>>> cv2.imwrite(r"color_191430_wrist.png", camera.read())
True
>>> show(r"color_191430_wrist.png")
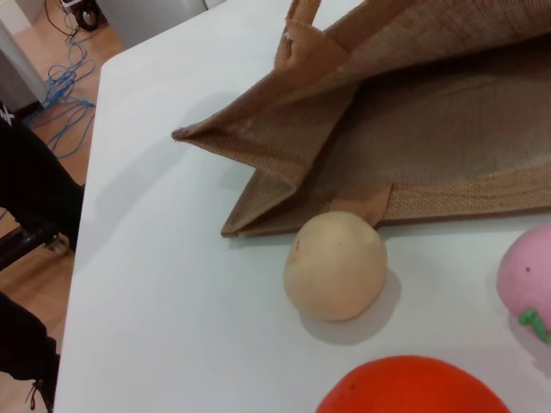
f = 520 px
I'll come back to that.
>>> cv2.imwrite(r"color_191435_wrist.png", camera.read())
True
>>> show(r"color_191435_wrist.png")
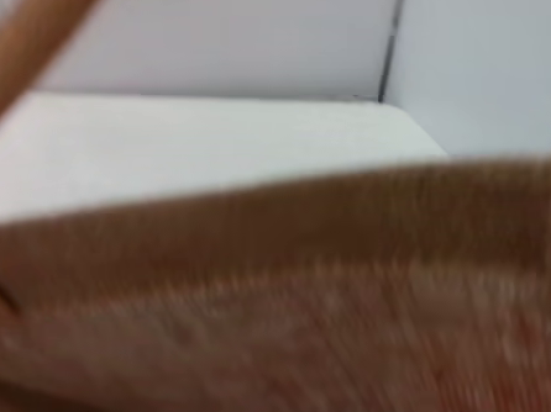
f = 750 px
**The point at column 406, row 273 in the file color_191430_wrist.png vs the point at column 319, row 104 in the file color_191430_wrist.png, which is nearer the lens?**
The point at column 406, row 273 in the file color_191430_wrist.png

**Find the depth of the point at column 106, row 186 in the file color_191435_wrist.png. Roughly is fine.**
54 cm

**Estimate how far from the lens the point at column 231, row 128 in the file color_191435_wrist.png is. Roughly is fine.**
66 cm

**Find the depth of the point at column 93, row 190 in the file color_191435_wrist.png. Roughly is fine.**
53 cm

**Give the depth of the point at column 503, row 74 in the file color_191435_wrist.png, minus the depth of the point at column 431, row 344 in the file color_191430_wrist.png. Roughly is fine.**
34 cm

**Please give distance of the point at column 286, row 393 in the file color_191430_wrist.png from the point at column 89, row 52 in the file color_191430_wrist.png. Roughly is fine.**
312 cm

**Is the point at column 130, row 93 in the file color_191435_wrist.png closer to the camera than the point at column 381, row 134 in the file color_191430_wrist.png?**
No

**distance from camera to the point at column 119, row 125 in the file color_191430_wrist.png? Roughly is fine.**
59 cm

